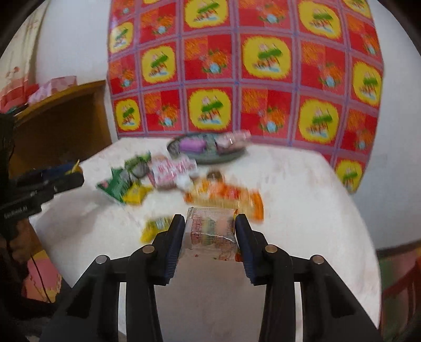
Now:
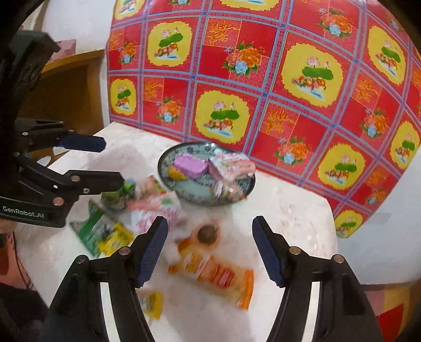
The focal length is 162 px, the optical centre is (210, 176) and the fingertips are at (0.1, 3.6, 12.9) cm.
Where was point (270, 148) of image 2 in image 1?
[253, 123]
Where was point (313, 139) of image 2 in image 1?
[285, 104]
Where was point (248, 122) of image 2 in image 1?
[231, 107]
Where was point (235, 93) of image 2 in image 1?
[215, 88]
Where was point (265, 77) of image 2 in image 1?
[233, 70]
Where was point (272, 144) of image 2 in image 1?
[254, 119]
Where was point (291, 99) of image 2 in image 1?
[257, 79]
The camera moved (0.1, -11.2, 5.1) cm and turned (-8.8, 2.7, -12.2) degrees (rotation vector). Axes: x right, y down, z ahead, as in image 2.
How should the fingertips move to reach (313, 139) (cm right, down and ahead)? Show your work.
Match in image 1: (285, 104)
Lens distortion: too large to triangulate
Estimated depth ≈ 26.8 cm
Right of the camera ≈ 20.4 cm
Down from the camera ≈ -7.3 cm
From the fingertips = (right, down, depth) - fingertips = (20.4, -7.3, 26.8) - (0.1, 3.6, 12.9) = (20.3, -10.9, 13.9) cm
Would closing now pinch that exact spot? no
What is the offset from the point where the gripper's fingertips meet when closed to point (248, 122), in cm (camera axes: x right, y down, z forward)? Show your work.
Match in image 1: (231, 107)
Lens distortion: too large to triangulate
Estimated depth ≈ 30.5 cm
Right of the camera ≈ 7.6 cm
Down from the camera ≈ -10.7 cm
From the fingertips = (right, down, depth) - fingertips = (7.6, -10.7, 30.5) - (0.1, 3.6, 12.9) = (7.5, -14.3, 17.6) cm
Would closing now pinch that exact spot? no
